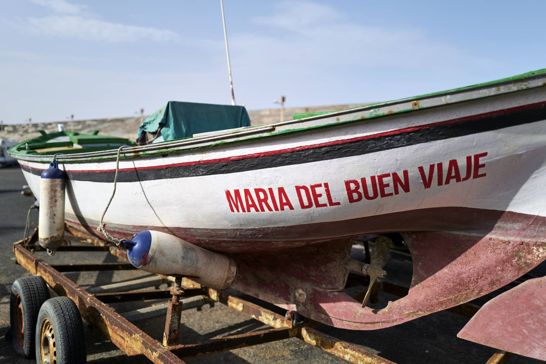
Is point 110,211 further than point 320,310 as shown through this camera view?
Yes

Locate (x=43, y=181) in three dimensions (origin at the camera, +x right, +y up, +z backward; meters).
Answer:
(-2.08, 0.01, -3.32)

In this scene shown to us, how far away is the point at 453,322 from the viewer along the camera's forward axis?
11.8 ft

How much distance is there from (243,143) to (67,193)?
240 centimetres

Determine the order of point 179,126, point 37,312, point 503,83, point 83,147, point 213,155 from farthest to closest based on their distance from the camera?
point 83,147 > point 179,126 > point 37,312 > point 213,155 > point 503,83

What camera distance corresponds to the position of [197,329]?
3484mm

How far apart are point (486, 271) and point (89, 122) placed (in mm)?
27680

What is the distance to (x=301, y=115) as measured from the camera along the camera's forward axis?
6.94 feet

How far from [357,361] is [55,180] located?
2954 mm

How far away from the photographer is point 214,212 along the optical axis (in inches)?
95.5

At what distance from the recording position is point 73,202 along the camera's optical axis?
360 cm

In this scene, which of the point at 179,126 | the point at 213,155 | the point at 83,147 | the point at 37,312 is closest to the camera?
the point at 213,155

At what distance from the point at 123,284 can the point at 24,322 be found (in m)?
1.16

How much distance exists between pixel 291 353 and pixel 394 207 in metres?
1.72

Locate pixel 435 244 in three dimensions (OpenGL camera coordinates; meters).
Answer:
(0.99, -0.38, -2.23)

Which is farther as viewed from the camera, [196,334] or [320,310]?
[196,334]

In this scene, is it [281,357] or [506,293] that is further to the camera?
[281,357]

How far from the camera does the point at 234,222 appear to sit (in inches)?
94.1

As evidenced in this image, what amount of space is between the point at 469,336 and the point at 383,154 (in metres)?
1.09

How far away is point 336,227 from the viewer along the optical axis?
2.20 metres

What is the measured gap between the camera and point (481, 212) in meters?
2.02

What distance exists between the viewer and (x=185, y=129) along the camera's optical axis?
12.2 ft

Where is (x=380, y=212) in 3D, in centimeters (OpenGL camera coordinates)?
(61, -18, -209)
